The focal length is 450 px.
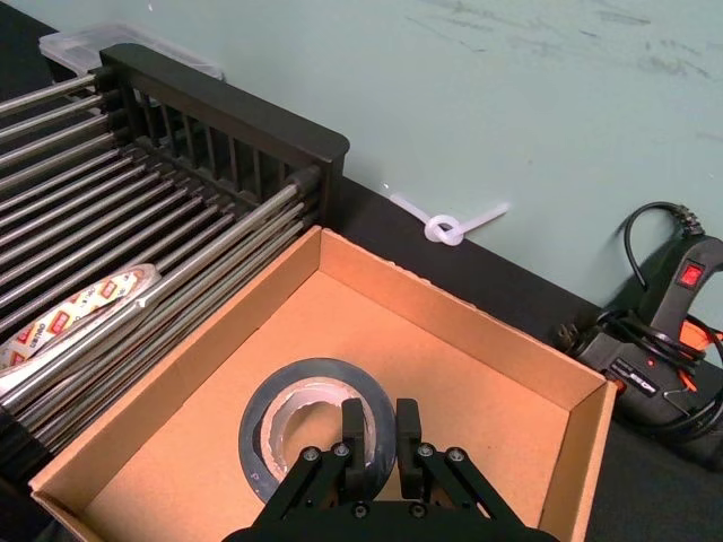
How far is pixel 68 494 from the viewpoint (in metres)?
0.191

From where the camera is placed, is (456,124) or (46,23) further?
(46,23)

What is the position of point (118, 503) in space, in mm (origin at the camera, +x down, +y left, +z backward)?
(106, 116, -208)

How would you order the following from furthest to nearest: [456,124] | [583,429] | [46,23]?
1. [46,23]
2. [456,124]
3. [583,429]

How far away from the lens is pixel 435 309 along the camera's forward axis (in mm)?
277

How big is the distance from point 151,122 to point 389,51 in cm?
19.6

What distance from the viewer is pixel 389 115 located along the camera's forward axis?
33.0 centimetres

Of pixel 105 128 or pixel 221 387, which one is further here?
pixel 105 128

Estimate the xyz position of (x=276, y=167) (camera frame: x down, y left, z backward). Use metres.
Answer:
(-0.076, 0.061, -0.307)

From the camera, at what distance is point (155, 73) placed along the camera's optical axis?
0.310 m

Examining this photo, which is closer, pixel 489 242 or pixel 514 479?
pixel 514 479

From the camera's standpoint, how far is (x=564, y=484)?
215mm

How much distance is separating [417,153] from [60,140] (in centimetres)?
26.5

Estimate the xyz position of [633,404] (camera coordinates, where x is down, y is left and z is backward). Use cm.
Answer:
(7.1, -15.0, -24.5)

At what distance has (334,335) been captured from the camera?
0.935 ft

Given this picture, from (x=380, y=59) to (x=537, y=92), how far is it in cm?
11.1

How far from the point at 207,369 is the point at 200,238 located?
4.33 inches

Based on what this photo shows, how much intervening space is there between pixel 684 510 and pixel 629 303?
12.7 cm

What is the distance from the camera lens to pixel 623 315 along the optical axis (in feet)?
0.837

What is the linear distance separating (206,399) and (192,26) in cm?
34.1

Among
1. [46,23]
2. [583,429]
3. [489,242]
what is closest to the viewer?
[583,429]

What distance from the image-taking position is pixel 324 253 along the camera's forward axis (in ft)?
0.994

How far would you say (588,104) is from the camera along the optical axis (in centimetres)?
24.7
